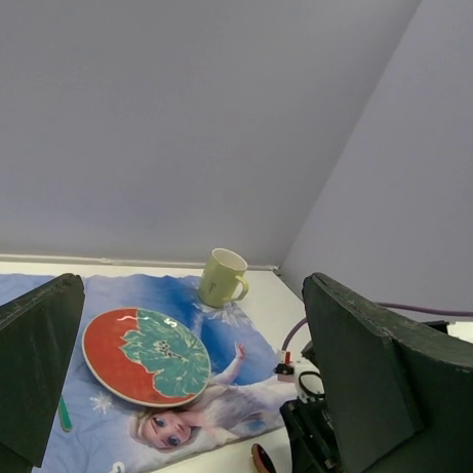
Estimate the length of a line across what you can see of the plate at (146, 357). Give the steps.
Real span: about 21.0 cm
Opposite edges: (82, 341), (209, 373)
Apparent span = sqrt((209 - 82)^2 + (373 - 341)^2) = 131 px
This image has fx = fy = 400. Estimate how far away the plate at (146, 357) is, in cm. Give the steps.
Depth = focal length * real span / apparent span = 400 * 21.0 / 131 = 64.1 cm
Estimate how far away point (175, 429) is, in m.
0.549
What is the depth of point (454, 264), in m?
0.826
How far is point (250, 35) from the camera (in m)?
0.774
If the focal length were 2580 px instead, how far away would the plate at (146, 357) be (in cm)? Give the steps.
Depth = focal length * real span / apparent span = 2580 * 21.0 / 131 = 413.6 cm
